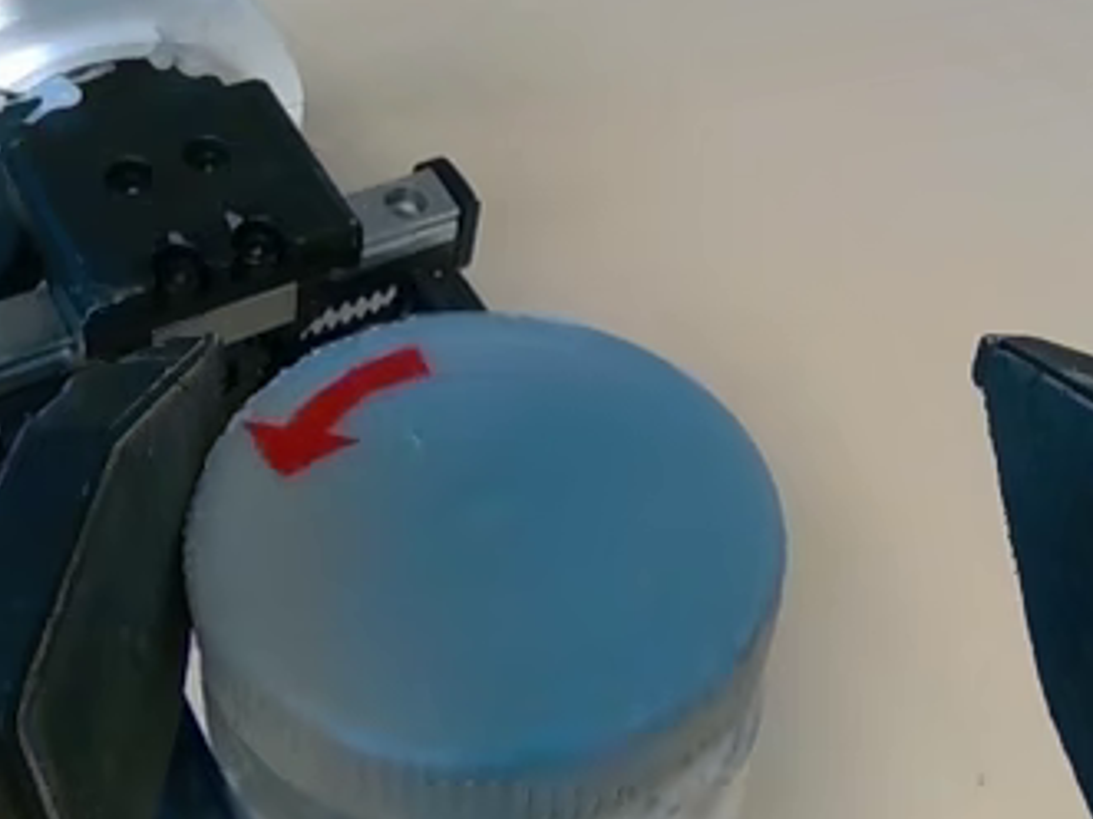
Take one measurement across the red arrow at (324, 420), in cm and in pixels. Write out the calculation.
True span: about 1.6 cm
Opposite edges: (261, 454), (428, 367)
Span in the image = sqrt((428 - 261)^2 + (454 - 367)^2) = 188 px
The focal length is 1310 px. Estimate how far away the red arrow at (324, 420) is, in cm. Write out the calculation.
Distance from the camera = focal length * true span / span in the image = 1310 * 1.6 / 188 = 11.1 cm
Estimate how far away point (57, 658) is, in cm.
7.8
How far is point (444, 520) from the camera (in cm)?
10.4
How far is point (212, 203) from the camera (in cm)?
15.0
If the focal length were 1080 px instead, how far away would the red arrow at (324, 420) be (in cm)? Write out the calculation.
Distance from the camera = focal length * true span / span in the image = 1080 * 1.6 / 188 = 9.2 cm
